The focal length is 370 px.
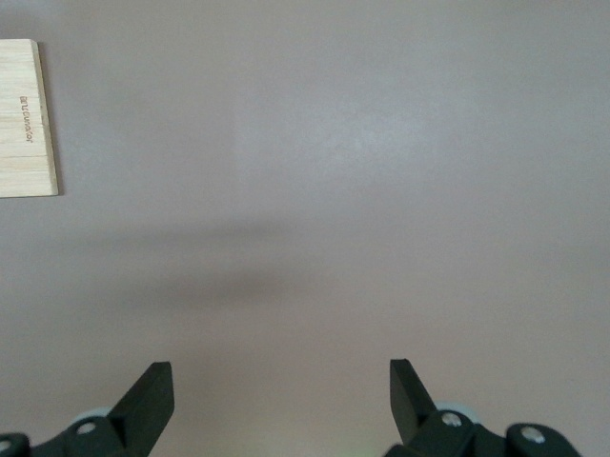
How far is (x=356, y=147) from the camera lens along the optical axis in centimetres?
60.5

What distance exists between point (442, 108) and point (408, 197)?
0.154 metres

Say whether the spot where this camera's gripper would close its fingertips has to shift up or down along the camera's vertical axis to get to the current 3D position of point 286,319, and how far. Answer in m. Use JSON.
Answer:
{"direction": "down", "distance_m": 0.098}

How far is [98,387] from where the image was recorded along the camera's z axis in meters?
0.666

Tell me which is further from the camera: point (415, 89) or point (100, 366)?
point (100, 366)

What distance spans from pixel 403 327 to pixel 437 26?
50.2cm

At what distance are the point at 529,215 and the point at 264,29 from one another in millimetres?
535

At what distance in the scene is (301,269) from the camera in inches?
25.05

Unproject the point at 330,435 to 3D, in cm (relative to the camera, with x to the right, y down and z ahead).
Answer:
(4.3, 38.7, 68.9)

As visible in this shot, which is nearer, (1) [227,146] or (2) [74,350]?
(1) [227,146]

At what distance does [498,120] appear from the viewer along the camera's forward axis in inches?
23.66

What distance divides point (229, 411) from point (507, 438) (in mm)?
673

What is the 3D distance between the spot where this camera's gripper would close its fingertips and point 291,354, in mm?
524

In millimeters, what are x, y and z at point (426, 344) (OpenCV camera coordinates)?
(215, 206, 662)

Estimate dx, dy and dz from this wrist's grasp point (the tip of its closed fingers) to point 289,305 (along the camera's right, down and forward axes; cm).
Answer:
(-2.0, 7.2, 48.2)

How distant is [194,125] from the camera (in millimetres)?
595

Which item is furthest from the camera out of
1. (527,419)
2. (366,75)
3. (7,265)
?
(527,419)

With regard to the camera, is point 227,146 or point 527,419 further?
point 527,419

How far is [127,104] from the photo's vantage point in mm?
588

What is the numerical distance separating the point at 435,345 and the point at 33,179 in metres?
0.731

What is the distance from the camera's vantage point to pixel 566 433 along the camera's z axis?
69.5 centimetres

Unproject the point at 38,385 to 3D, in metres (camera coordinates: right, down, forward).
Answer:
(-0.487, 0.282, 0.662)

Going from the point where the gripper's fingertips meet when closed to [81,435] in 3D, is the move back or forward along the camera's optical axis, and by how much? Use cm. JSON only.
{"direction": "back", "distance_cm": 6.4}

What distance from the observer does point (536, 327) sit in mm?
660

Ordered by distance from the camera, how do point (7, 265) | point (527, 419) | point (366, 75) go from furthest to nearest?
point (527, 419) → point (7, 265) → point (366, 75)

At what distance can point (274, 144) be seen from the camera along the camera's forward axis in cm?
60.2

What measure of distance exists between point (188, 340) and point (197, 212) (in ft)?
0.755
